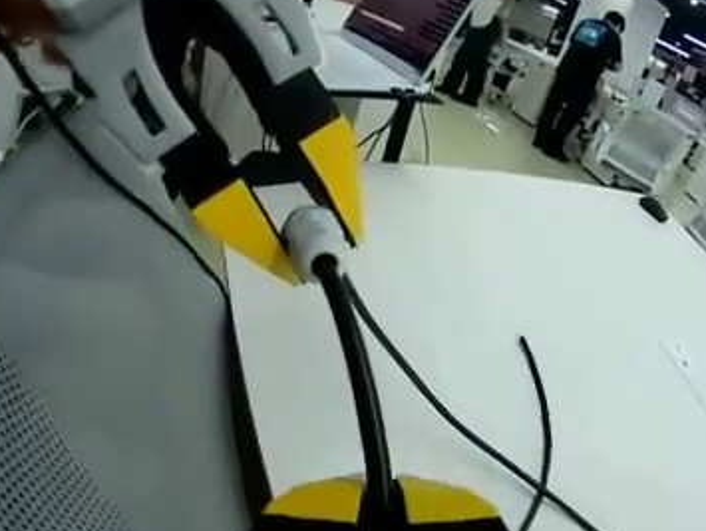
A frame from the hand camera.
Tell me if the gland located at (313, 233) is nearer to the camera than 8 cm. Return a boolean. -> False
What distance separates pixel (416, 412) from the camera? Use a full sentence. -> The distance from the camera to pixel (416, 412) comes out to 34.7 cm.
I wonder if pixel (207, 269) is further away from the camera than pixel (138, 142). Return a boolean. -> True
Depth reading at pixel (394, 56)? Tell me briefly. -> The depth at pixel (394, 56) is 63.6 cm.
What is the depth value of pixel (575, 400)? Tell me briefly. -> Pixel (575, 400) has a depth from the camera of 38.8 cm.
